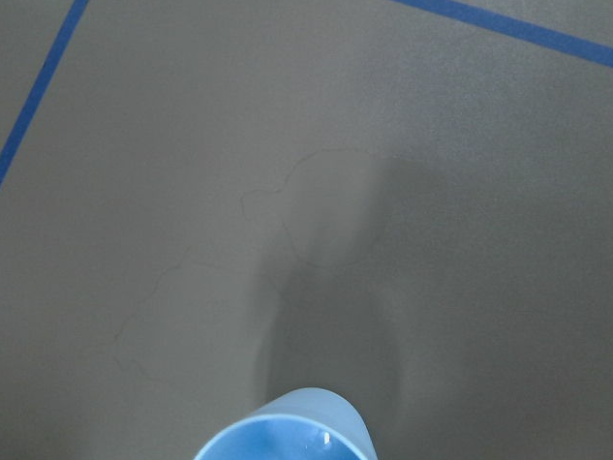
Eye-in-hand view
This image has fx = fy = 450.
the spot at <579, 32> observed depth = 23.8 centimetres
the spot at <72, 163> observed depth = 27.3 centimetres
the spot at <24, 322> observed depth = 26.7 centimetres
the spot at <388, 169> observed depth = 24.4 centimetres
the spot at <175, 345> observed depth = 25.1 centimetres
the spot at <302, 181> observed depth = 25.1 centimetres
